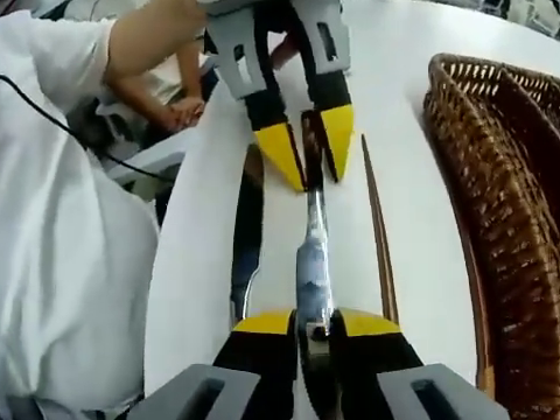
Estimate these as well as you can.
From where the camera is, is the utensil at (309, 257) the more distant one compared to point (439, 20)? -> nope
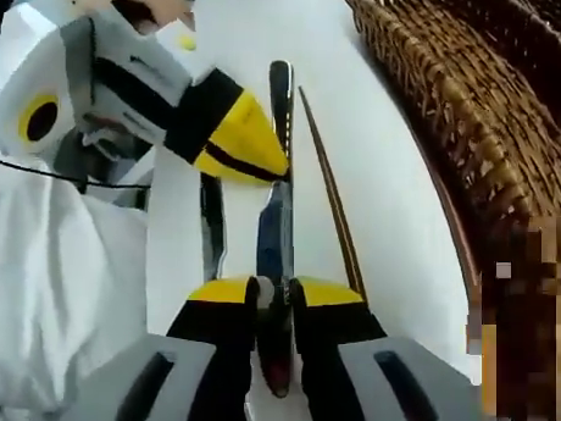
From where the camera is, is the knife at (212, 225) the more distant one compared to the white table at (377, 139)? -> yep
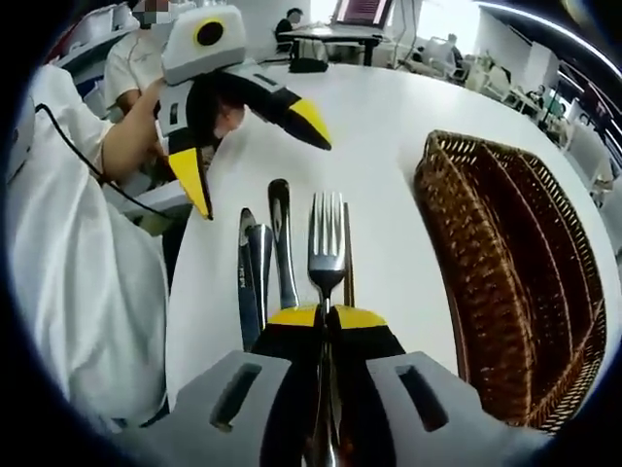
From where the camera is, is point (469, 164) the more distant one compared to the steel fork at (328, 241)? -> yep
